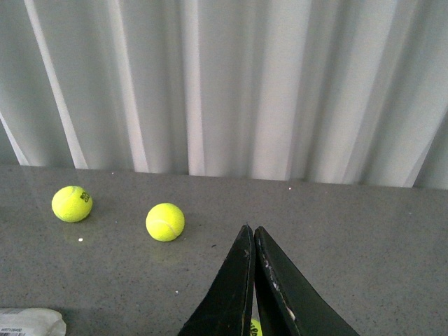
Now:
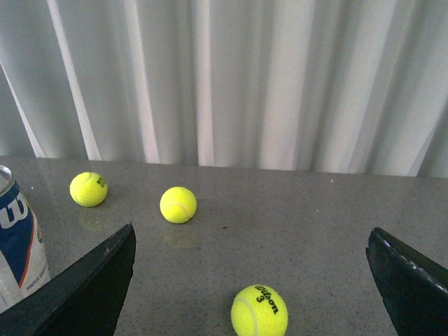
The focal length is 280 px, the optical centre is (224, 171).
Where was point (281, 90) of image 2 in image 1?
[275, 99]
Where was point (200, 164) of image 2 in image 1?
[191, 173]
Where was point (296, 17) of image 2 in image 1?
[290, 24]
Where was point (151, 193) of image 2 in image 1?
[138, 206]
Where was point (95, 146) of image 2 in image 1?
[81, 154]
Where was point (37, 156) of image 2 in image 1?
[21, 164]
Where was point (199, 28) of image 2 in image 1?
[188, 33]
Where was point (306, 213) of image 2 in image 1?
[298, 229]
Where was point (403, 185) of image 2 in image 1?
[399, 196]
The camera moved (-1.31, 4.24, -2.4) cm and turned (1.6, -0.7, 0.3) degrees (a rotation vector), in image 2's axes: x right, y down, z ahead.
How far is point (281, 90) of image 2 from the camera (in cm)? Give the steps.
Match in image 1: (275, 99)
Lens distortion: small
With the camera's turn undone = (275, 99) rotated by (-1.6, 0.7, -0.3) degrees = (278, 107)
Parallax in y = 107 - 90 = 17 px
Pixels from centre = 107 - 171 = -64 px
Depth = (focal length · move down - pixels from centre · move ahead) / parallax = (280 · 4.24 - (-64) · (-2.4)) / 17 = (1187.2 - 153.6) / 17 = 1033.6 / 17 = 60.8 cm
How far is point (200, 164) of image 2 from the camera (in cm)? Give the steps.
Match in image 1: (191, 173)
Lens distortion: small
With the camera's turn undone = (191, 173) rotated by (-1.6, 0.7, -0.3) degrees = (194, 181)
Parallax in y = 181 - 164 = 17 px
Pixels from centre = 181 - 171 = 10 px
Depth = (focal length · move down - pixels from centre · move ahead) / parallax = (280 · 4.24 - 10 · (-2.4)) / 17 = (1187.2 - (-24)) / 17 = 1211.2 / 17 = 71.2 cm
